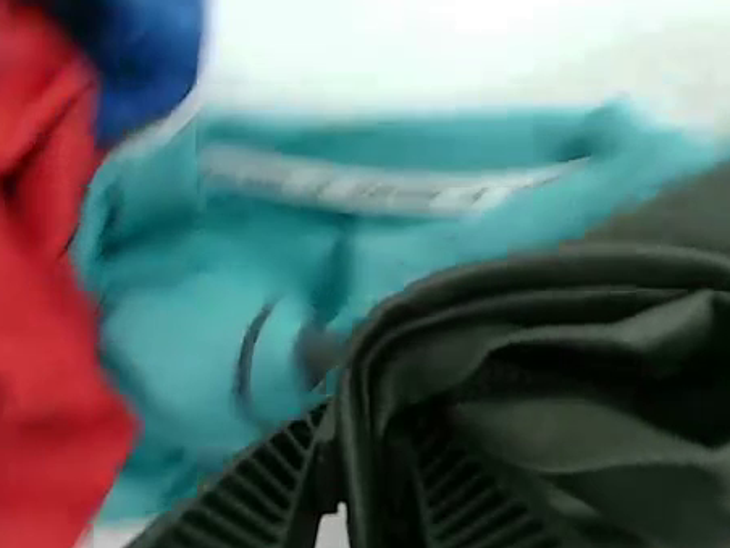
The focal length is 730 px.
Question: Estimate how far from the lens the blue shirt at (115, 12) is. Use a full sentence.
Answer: The picture puts the blue shirt at (115, 12) at a depth of 21.7 centimetres.

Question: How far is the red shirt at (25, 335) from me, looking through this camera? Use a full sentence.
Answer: Along the camera's viewing axis, the red shirt at (25, 335) is 20.0 centimetres out.

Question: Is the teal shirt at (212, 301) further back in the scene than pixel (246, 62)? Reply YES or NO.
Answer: NO

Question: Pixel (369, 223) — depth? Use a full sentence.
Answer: In this image, the depth of pixel (369, 223) is roughly 21.7 centimetres.

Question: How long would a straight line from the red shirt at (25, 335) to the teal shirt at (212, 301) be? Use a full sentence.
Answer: Between the red shirt at (25, 335) and the teal shirt at (212, 301), the distance is 5.0 centimetres.

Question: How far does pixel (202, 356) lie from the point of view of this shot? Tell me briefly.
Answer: The picture puts pixel (202, 356) at a depth of 19.9 centimetres.

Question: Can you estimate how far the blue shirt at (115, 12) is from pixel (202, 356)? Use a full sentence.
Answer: The real-world distance between pixel (202, 356) and the blue shirt at (115, 12) is approximately 10.2 centimetres.

